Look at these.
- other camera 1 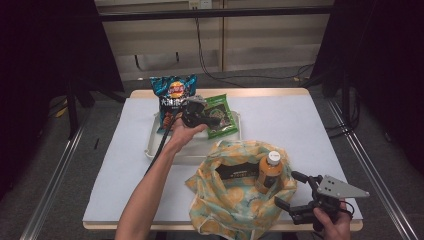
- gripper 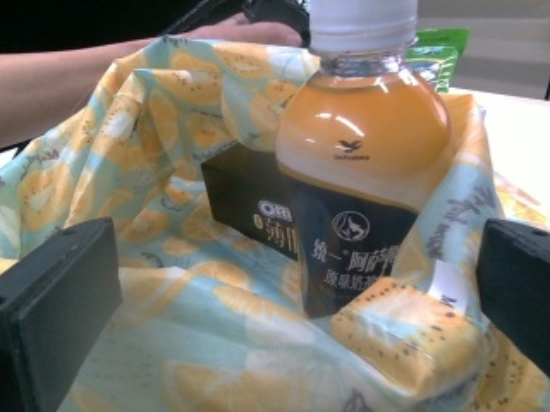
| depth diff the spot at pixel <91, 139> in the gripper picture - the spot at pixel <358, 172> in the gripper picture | 10.5cm |
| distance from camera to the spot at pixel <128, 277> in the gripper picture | 8.5cm |
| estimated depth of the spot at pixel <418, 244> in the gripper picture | 11.3cm |
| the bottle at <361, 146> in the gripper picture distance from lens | 10.8cm |
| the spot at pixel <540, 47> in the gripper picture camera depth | 122.9cm |
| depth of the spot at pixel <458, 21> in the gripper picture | 136.0cm |
